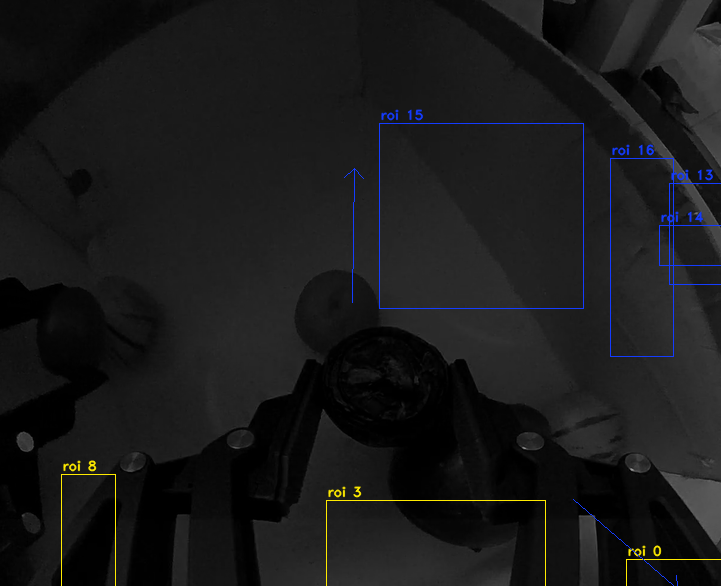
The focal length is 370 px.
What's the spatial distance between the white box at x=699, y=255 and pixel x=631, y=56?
1278 mm
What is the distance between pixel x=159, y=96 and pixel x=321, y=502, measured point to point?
238 mm
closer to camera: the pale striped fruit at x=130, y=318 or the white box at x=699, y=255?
The white box
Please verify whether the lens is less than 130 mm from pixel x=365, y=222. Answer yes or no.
No
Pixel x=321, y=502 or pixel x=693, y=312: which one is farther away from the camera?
Pixel x=321, y=502
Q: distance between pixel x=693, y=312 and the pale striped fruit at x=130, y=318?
245 mm
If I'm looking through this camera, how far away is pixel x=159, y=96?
168 mm
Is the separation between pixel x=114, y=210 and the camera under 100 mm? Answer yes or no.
No
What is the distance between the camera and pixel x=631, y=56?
758 mm
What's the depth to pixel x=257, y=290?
198 mm
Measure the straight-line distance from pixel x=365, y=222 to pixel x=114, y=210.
179 mm
